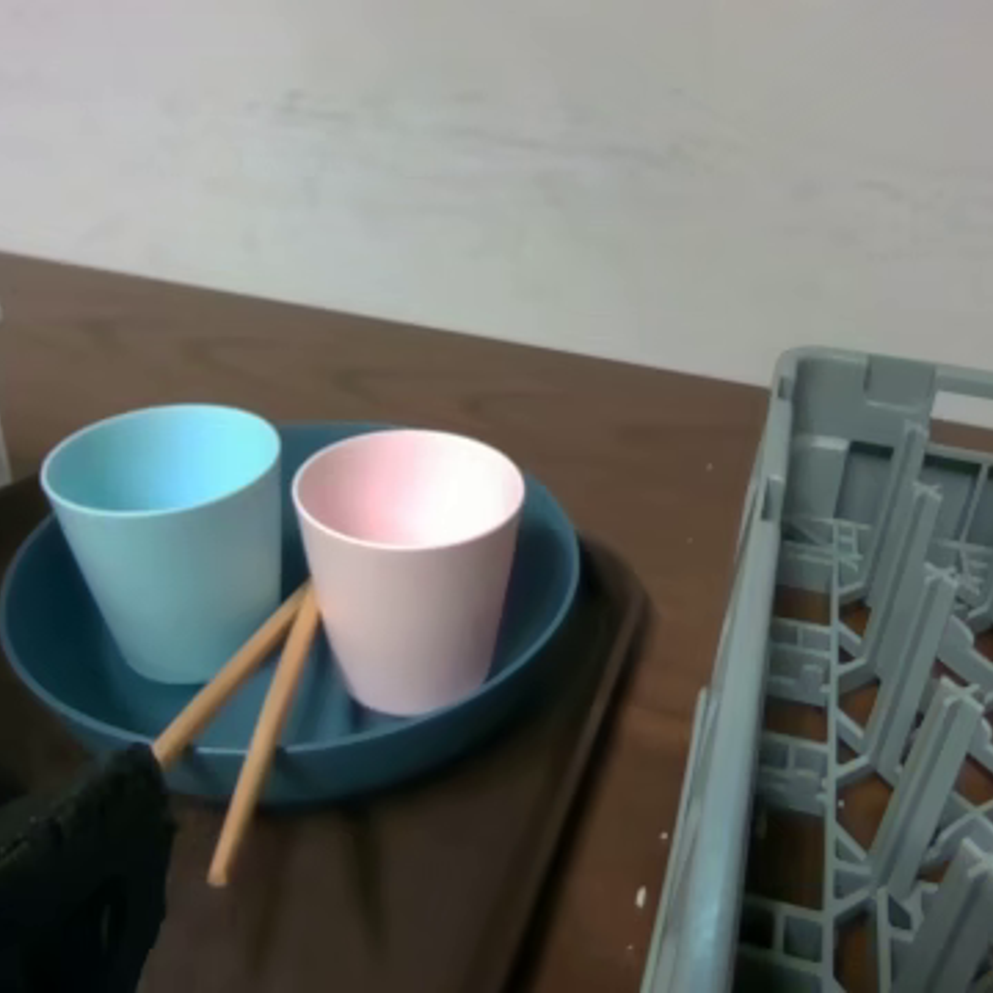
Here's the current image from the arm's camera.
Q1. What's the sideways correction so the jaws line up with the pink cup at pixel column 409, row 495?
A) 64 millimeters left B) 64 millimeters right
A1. A

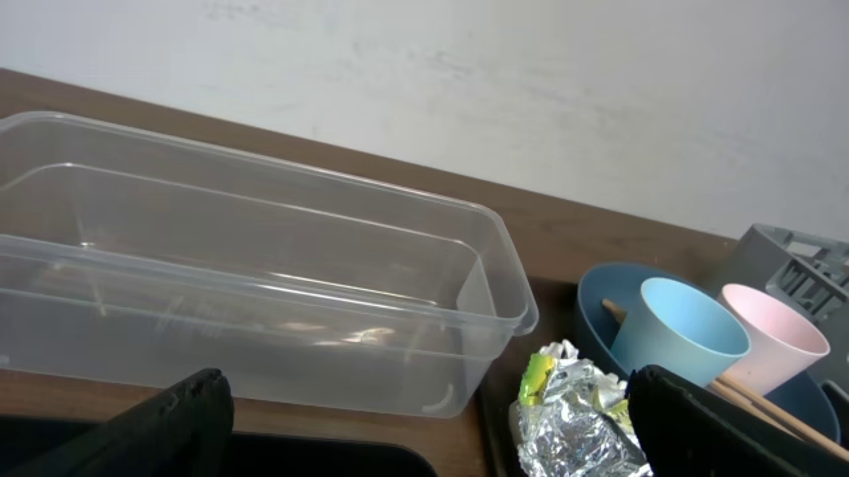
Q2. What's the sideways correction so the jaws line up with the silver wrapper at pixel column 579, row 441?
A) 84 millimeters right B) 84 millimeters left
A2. A

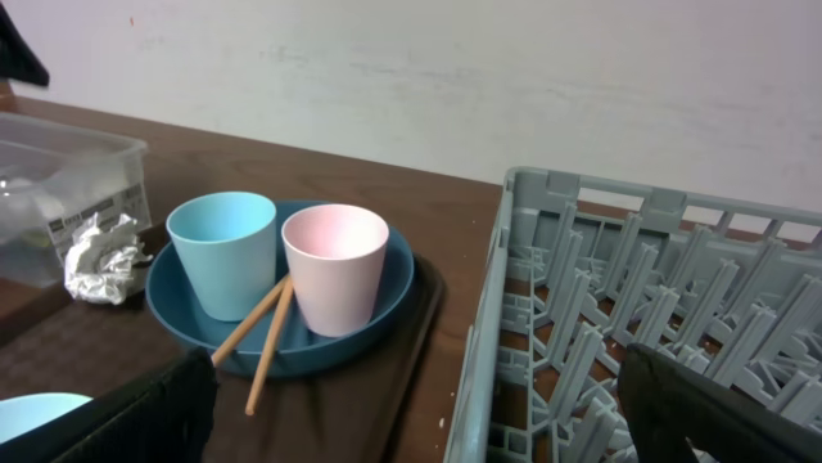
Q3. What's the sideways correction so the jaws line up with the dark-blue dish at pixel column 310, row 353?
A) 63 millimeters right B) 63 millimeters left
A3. B

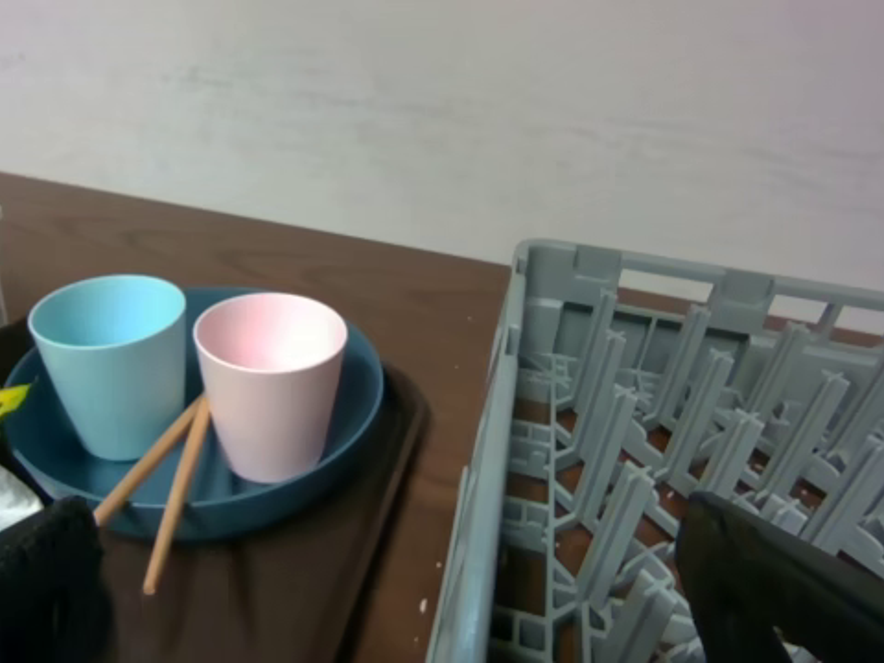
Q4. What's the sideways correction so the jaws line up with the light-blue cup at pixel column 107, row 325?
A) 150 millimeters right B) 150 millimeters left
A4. B

